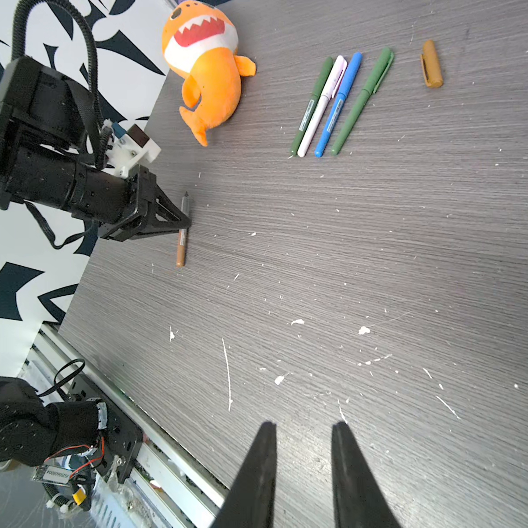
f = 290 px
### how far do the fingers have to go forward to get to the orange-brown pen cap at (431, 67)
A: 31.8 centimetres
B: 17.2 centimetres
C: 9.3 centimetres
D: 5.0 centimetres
A

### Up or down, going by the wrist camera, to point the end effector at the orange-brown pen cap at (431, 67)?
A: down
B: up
B

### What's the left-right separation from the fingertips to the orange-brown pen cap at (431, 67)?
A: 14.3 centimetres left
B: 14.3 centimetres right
B

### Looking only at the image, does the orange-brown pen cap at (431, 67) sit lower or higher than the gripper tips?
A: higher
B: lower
A

